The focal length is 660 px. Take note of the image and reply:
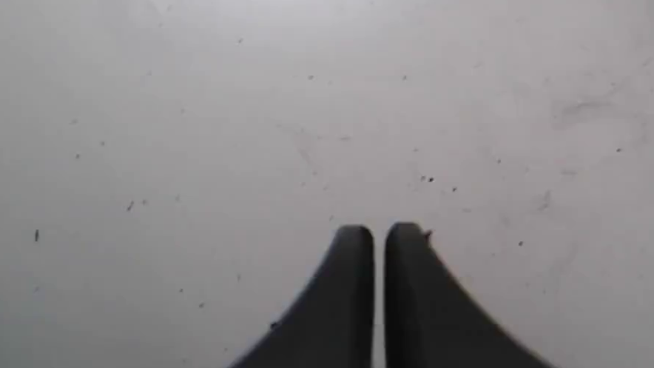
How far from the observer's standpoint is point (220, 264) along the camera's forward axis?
0.947 ft

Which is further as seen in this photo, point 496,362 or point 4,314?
point 4,314

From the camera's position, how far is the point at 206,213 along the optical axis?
0.949 feet

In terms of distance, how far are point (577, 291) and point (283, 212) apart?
130 millimetres

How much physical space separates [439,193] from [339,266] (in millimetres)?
194

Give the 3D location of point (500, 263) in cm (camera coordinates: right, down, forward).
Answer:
(7.4, 3.4, 28.7)

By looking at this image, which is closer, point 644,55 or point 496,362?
point 496,362

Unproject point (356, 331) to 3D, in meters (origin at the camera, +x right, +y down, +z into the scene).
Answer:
(0.004, 0.018, 0.082)

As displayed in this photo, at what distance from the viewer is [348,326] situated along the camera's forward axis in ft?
0.273

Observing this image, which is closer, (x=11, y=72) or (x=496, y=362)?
(x=496, y=362)

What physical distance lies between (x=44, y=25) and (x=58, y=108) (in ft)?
0.121

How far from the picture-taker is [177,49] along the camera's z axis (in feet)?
0.954

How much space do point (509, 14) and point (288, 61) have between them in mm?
101

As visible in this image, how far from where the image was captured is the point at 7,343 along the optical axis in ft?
0.949

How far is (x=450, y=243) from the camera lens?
0.287 metres

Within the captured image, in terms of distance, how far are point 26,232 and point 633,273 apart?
0.841 ft

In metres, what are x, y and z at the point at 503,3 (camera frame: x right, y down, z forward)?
(0.079, -0.081, 0.289)

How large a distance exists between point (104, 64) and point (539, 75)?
0.190 m

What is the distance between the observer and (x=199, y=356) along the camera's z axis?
11.34 inches

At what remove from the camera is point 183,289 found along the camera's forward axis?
28.9cm

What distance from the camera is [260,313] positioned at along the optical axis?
0.288 metres
